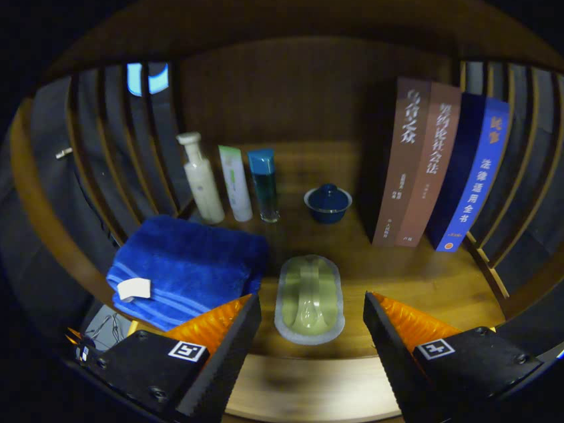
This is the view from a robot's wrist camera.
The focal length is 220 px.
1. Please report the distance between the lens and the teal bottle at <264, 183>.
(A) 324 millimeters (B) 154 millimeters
(A) 324 millimeters
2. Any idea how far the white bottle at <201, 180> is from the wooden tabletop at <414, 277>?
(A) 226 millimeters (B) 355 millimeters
(B) 355 millimeters
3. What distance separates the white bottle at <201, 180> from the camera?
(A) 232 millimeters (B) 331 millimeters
(B) 331 millimeters
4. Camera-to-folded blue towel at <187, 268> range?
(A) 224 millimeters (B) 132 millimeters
(A) 224 millimeters
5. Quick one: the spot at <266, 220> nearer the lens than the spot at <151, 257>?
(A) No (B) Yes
(A) No
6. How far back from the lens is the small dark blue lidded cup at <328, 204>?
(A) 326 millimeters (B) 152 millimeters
(A) 326 millimeters
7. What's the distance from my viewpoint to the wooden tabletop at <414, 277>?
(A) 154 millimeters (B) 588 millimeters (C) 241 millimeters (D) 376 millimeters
(C) 241 millimeters
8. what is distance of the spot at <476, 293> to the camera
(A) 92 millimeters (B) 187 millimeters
(B) 187 millimeters
